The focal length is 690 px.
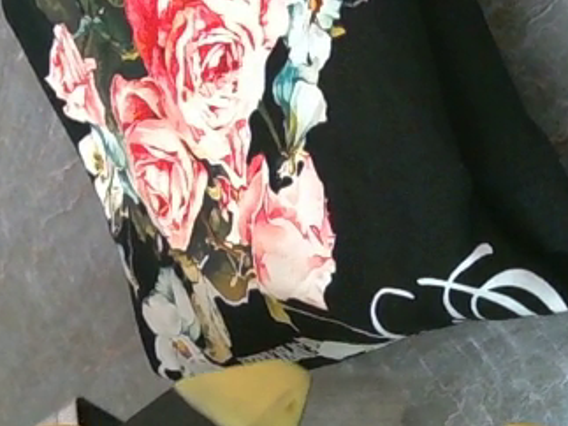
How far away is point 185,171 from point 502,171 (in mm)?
131

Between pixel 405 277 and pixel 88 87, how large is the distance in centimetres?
18.9

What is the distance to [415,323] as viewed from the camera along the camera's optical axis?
207mm

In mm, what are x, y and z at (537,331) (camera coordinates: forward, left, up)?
(230, -85, -40)

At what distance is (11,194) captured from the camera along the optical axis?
0.50 m

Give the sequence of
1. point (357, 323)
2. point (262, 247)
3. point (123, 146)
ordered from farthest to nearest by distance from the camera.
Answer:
point (123, 146) → point (262, 247) → point (357, 323)

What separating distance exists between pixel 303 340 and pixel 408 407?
6.5 cm

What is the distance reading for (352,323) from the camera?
0.22 m

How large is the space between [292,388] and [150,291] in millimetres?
133

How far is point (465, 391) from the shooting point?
25.8 centimetres

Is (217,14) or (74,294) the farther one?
(74,294)

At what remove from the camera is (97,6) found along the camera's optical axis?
0.29 m

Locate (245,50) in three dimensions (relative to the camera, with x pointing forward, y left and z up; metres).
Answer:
(0.242, 0.014, 0.058)

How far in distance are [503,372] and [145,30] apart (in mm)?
189

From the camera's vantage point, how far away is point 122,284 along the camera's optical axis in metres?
0.42

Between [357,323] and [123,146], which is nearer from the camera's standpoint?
[357,323]

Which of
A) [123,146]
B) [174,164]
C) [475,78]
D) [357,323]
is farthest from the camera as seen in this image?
[123,146]

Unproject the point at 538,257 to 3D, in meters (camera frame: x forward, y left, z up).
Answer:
(0.189, -0.070, -0.012)

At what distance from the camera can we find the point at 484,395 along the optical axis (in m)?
0.25

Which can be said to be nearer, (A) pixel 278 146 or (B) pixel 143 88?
(A) pixel 278 146

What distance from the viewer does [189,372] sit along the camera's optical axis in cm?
32.4

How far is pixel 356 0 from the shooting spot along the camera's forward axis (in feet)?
0.65
